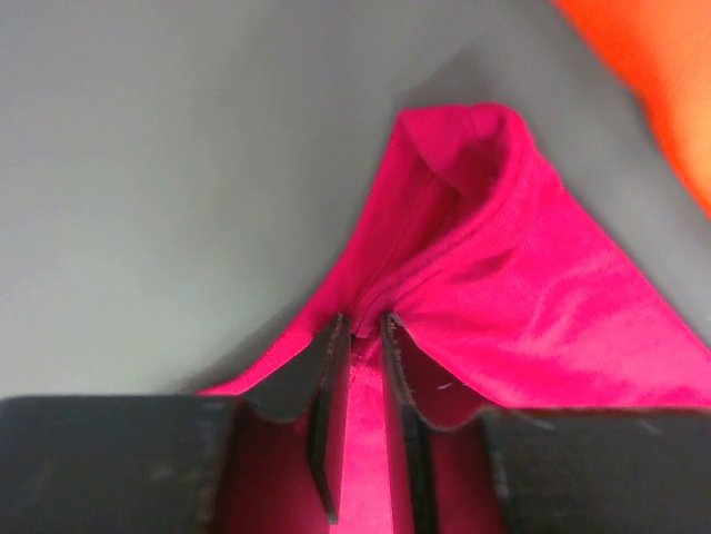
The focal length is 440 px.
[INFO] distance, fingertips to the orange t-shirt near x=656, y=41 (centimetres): 10.9
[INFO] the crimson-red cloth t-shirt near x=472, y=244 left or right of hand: right
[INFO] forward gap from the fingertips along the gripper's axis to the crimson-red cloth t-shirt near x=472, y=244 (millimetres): 7
